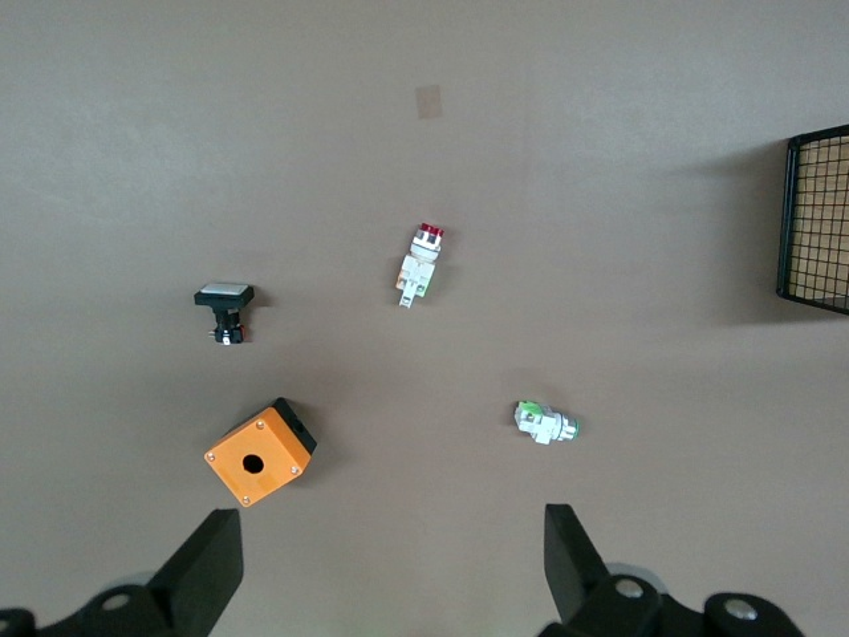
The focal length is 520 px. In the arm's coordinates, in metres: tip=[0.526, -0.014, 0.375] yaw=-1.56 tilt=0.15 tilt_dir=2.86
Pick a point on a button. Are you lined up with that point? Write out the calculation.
Button: at (421, 260)
Going straight down, the gripper lands at: (434, 299)
Offset right in the image ≈ -0.012 m
Offset up in the image ≈ 0.044 m
Image right, in the arm's axes = (cos(yaw), sin(yaw)) = (cos(-1.56), sin(-1.56)) = (0.011, -1.000)
Image up, in the arm's axes = (-sin(yaw), cos(yaw)) = (1.000, 0.011)
Move = offset right * image right + offset up * image up = -0.012 * (0.011, -1.000) + 0.044 * (1.000, 0.011) = (0.044, 0.012) m
Goal = tip + move = (0.526, -0.014) + (0.044, 0.012) = (0.570, -0.002) m
Length of the move = sqrt(0.044^2 + 0.012^2) = 0.046 m
Lined up (within 0.02 m)? 0.046 >= 0.02, so no
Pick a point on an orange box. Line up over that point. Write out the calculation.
Orange box: at (260, 455)
Going straight down, the gripper lands at: (434, 299)
Offset right in the image ≈ -0.174 m
Offset up in the image ≈ -0.143 m
Image right, in the arm's axes = (cos(yaw), sin(yaw)) = (cos(-1.56), sin(-1.56)) = (0.011, -1.000)
Image up, in the arm's axes = (-sin(yaw), cos(yaw)) = (1.000, 0.011)
Move = offset right * image right + offset up * image up = -0.174 * (0.011, -1.000) + (-0.143) * (1.000, 0.011) = (-0.145, 0.172) m
Goal = tip + move = (0.526, -0.014) + (-0.145, 0.172) = (0.381, 0.158) m
Length of the move = sqrt((-0.145)^2 + 0.172^2) = 0.225 m
Lined up already (within 0.02 m)? 0.225 >= 0.02, so no
